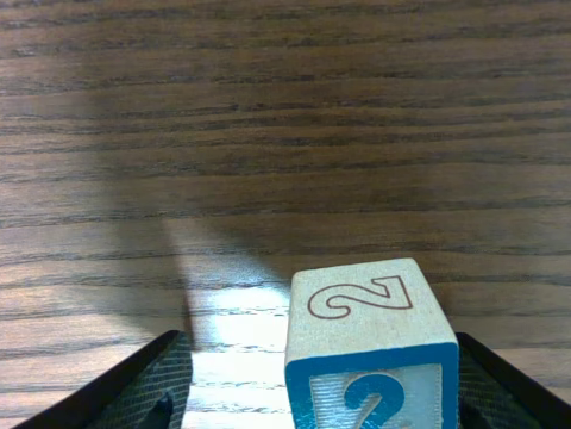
### How far does the camera sit from the point at [43, 91]? A rough figure will do.
8 cm

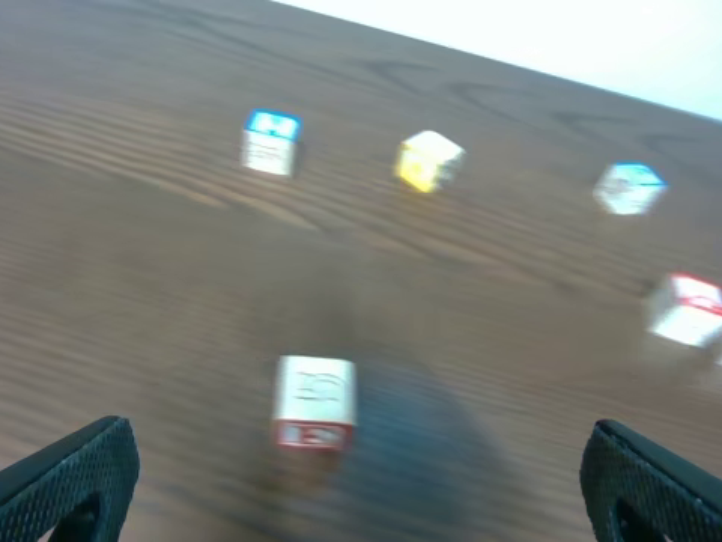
### How far does the camera sit from the point at [188, 268]? A rough figure will do.
27 cm

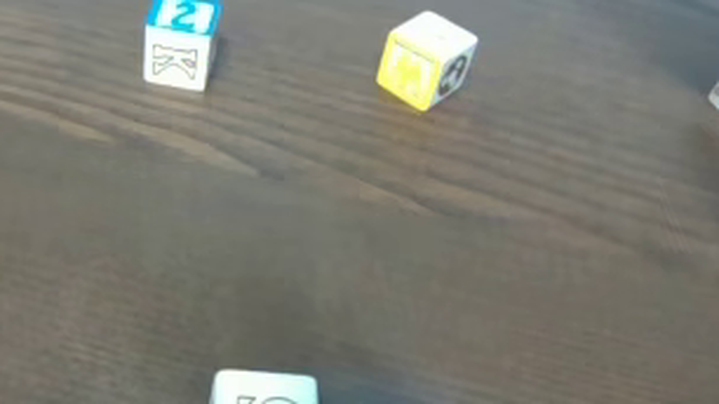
### How far does the camera sit from the point at [412, 59]? A rough figure will do.
36 cm

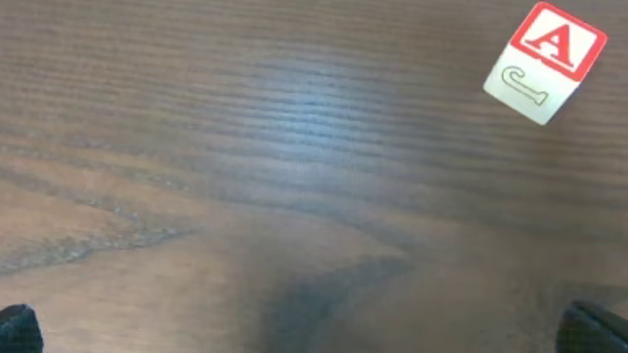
### How far does the camera sit from the point at [134, 31]? A rough figure will do.
23 cm

